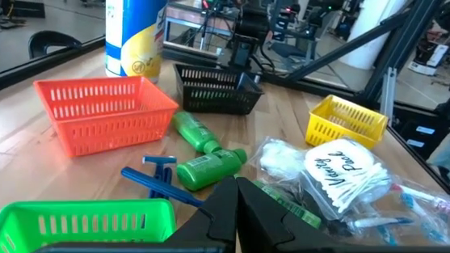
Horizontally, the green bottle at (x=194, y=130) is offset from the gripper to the left.
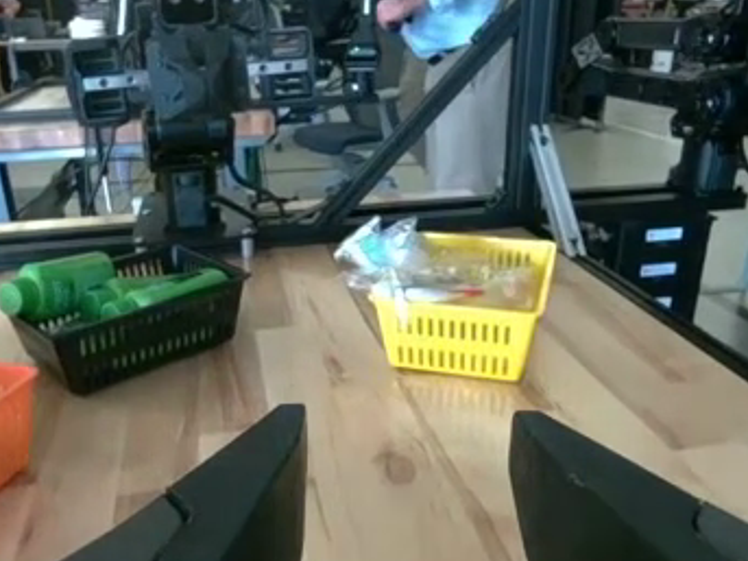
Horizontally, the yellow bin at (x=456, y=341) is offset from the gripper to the right.
